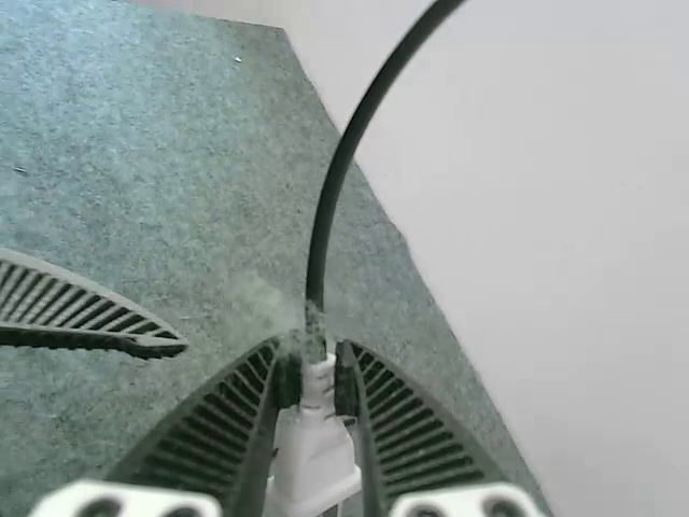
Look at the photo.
| depth reading for the point at (101, 128) | 48.2 centimetres |
| farther item, the point at (283, 207) vs the point at (634, 335) | The point at (283, 207) |
| the point at (382, 343) depth from viewpoint | 52.2 centimetres |
| the point at (85, 499) depth (from camera) | 6.9 centimetres |
| the point at (536, 437) range from camera | 54.2 centimetres |
